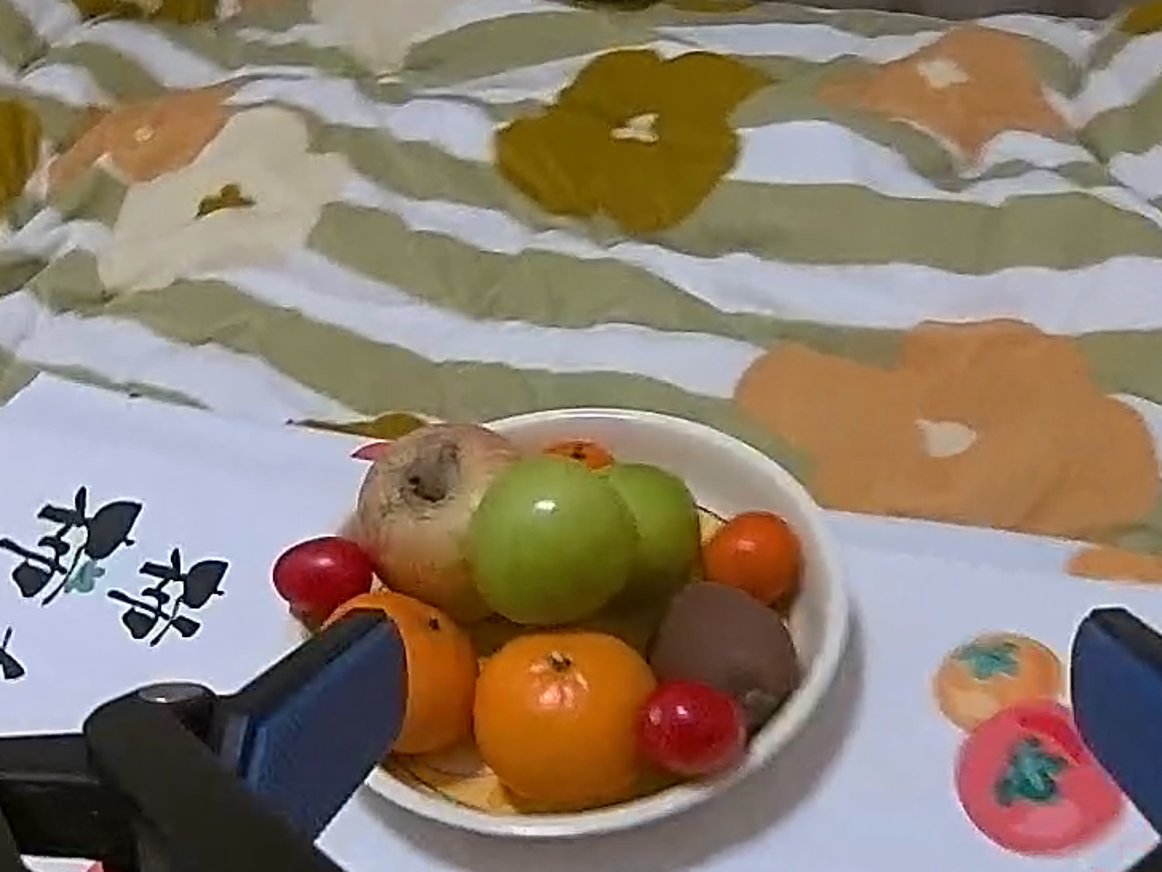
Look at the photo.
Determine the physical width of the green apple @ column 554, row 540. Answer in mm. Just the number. 56
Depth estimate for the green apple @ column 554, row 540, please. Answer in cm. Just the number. 36.8
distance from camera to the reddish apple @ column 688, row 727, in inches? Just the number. 13.6
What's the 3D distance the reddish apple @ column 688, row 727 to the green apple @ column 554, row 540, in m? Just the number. 0.072
